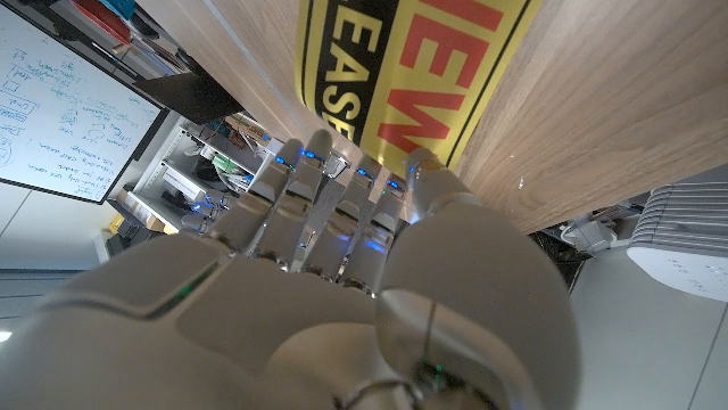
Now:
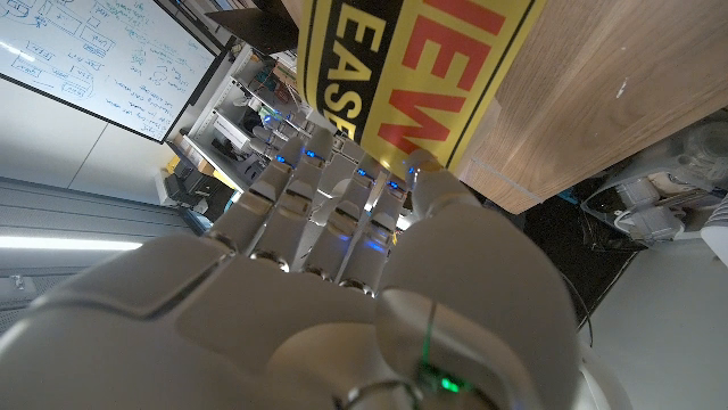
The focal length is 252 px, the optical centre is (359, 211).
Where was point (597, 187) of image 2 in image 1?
hidden
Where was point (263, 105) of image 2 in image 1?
[216, 153]
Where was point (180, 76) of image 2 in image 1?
[120, 132]
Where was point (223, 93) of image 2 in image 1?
[172, 144]
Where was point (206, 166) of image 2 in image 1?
[155, 223]
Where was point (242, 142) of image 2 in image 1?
[196, 193]
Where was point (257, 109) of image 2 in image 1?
[210, 158]
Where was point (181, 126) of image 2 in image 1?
[125, 182]
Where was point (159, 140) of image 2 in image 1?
[98, 201]
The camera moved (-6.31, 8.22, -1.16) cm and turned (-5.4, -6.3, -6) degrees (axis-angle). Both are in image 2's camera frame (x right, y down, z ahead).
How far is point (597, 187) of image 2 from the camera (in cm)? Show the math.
In image 1: hidden, so can't triangulate
Depth by eye: about 136.9 cm
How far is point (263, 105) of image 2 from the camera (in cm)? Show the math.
In image 1: (216, 153)
Lens distortion: small, but non-square pixels can throw off triangulation
Depth by eye: about 210.8 cm
